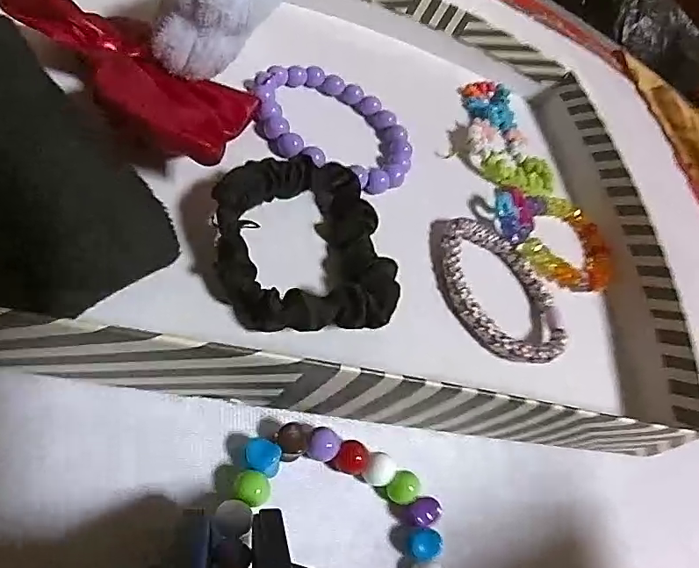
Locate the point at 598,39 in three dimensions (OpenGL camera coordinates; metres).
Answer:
(0.319, 0.312, -0.573)

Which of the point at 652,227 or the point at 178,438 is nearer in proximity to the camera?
the point at 178,438

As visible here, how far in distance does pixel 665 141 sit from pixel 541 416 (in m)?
0.47

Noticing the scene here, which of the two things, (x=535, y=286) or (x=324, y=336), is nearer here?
(x=324, y=336)

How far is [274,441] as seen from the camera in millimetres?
134

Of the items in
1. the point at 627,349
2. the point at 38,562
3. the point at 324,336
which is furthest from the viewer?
the point at 627,349

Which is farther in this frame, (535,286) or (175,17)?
(535,286)

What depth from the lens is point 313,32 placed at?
0.25m

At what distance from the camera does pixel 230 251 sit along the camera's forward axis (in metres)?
0.15

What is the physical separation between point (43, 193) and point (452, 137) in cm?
19.2

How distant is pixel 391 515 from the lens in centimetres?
14.1

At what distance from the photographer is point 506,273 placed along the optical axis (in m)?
0.22

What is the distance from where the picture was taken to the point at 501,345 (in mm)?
187

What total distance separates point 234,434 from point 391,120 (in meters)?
0.15

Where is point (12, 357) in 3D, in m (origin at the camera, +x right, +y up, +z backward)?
(-0.077, -0.015, -0.107)

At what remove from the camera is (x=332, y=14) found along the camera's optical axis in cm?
26.8

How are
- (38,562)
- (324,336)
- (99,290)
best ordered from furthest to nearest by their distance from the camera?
(324,336) → (99,290) → (38,562)

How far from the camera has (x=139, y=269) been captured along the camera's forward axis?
0.418 ft

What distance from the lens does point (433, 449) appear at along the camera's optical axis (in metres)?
0.16

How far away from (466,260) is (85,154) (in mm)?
143

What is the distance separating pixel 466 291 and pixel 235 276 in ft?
0.28

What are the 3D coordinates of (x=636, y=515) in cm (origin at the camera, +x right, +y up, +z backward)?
(12.8, -8.9, -19.3)
